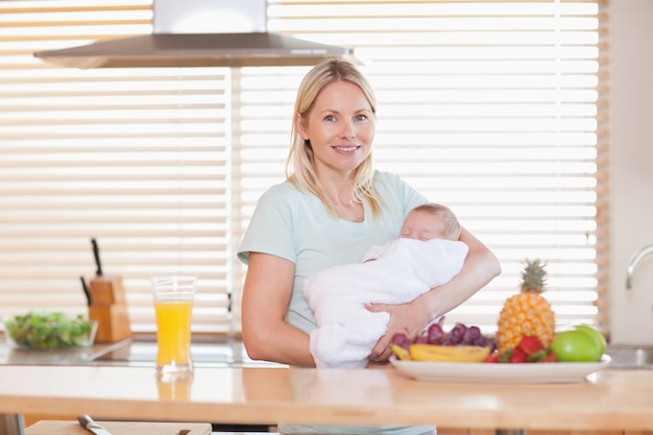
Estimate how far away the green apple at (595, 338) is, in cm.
226.3
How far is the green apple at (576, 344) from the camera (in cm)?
222.7
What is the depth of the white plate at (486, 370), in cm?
219.7
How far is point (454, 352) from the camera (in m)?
2.24
